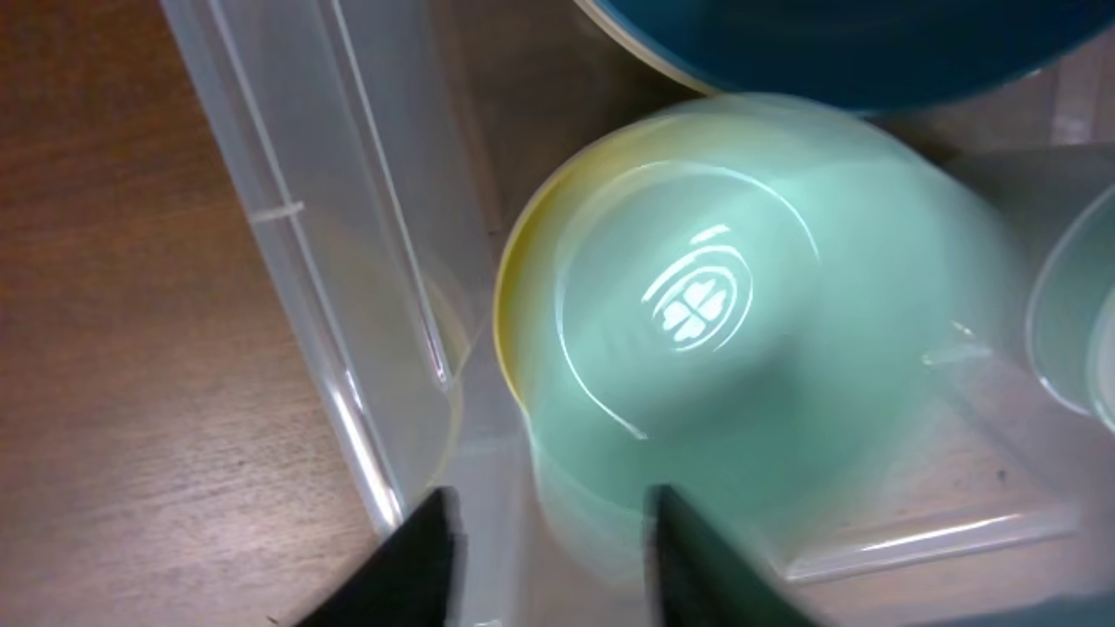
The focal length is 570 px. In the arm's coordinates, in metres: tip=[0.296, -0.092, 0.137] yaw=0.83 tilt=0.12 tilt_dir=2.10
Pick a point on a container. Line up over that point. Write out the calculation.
Container: at (401, 110)
Going straight down, the gripper lands at: (546, 321)
Error right in the picture ~ -0.052 m
Error up in the picture ~ 0.065 m
Picture right, in the arm's axes = (cos(yaw), sin(yaw)) = (cos(0.83), sin(0.83)) = (0.675, 0.738)
Picture up, in the arm's axes = (-sin(yaw), cos(yaw)) = (-0.738, 0.675)
Move = error right * picture right + error up * picture up = -0.052 * (0.675, 0.738) + 0.065 * (-0.738, 0.675) = (-0.083, 0.005) m
Goal = tip + move = (0.296, -0.092) + (-0.083, 0.005) = (0.213, -0.087) m
Distance to move = sqrt((-0.083)**2 + 0.005**2) = 0.083 m
Lined up before the move (within 0.02 m)? 0.083 >= 0.02, so no
